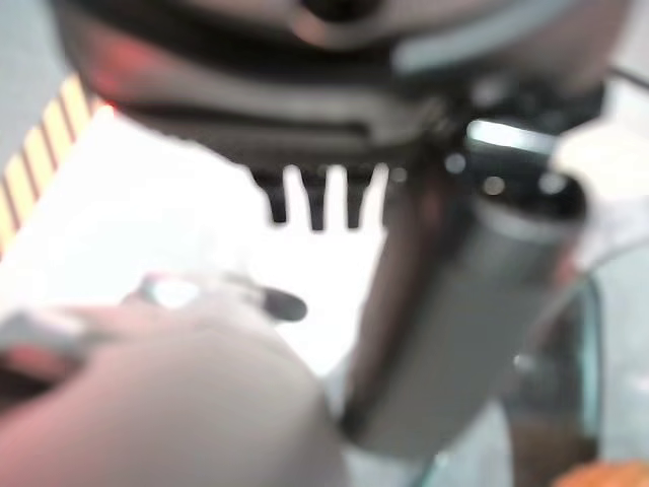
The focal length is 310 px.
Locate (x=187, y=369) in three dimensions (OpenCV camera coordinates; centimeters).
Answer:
(-4.9, 3.7, 10.0)

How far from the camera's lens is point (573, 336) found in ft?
1.110

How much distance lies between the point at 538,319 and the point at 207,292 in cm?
18.3

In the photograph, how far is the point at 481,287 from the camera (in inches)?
2.80

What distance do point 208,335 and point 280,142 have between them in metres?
0.086

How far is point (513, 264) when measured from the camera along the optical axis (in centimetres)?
6.5

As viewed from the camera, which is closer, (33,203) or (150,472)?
(150,472)

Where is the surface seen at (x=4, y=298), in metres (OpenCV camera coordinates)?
(-0.570, 0.073, 0.514)

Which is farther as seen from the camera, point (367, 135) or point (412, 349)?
point (412, 349)

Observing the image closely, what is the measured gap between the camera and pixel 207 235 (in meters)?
0.589

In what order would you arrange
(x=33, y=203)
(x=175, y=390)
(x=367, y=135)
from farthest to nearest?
(x=33, y=203)
(x=175, y=390)
(x=367, y=135)

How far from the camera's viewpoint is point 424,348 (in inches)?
3.65

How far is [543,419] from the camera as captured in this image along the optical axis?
324 millimetres

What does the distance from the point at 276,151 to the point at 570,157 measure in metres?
1.015

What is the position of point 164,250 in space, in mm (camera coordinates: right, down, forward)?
(-324, -10, 571)

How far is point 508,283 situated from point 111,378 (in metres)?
0.106

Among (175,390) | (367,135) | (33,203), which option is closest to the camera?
(367,135)

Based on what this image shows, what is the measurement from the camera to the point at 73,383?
0.080 m

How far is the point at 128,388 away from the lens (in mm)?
85

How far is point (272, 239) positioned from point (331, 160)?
21.90 inches

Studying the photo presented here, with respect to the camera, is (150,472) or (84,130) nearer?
(150,472)

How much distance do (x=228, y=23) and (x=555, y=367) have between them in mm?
417

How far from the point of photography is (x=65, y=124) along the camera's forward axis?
580 millimetres
